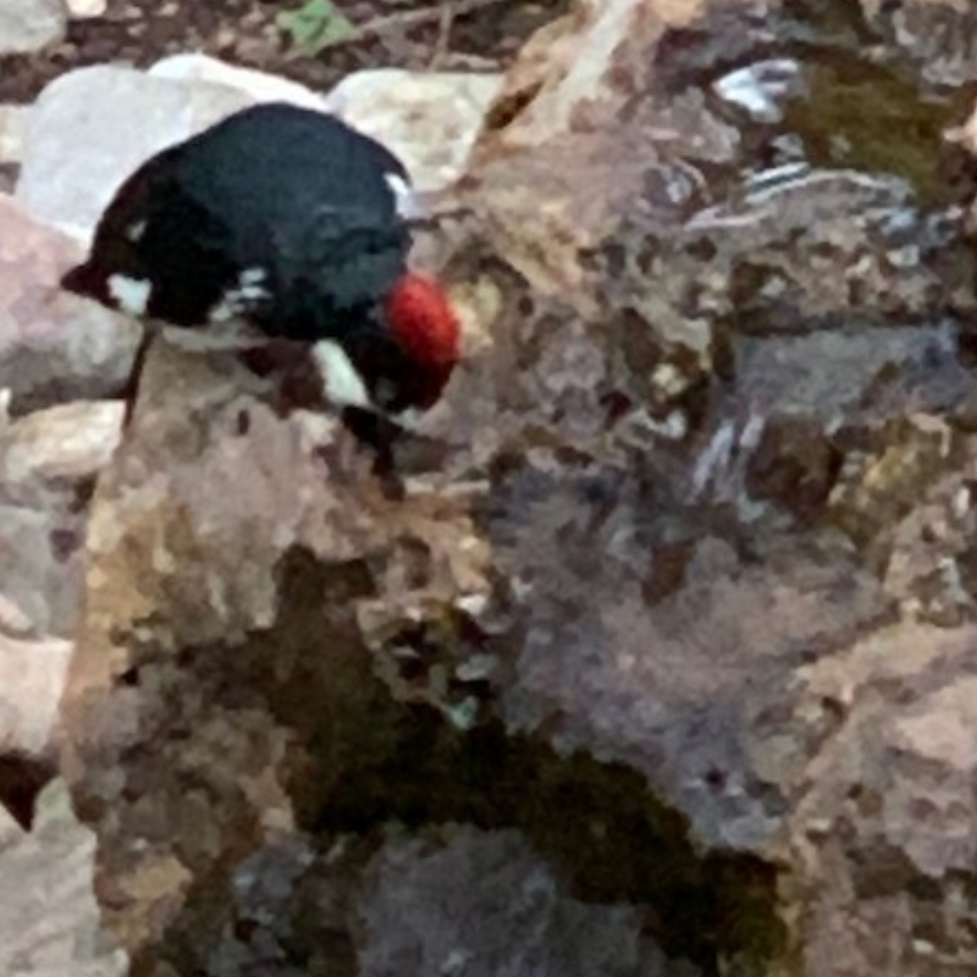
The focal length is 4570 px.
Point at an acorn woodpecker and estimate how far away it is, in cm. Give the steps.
Pixel: (282, 260)
Edge pixels: (127, 180), (453, 351)
Size in pixels = sqrt((453 - 127)^2 + (351 - 180)^2) = 368 px
Physical size: about 11.3 cm
Depth = focal length * physical size / size in pixels = 4570 * 11.3 / 368 = 140.3 cm
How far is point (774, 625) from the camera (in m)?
1.354
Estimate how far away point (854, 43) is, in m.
1.484
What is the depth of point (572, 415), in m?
1.396
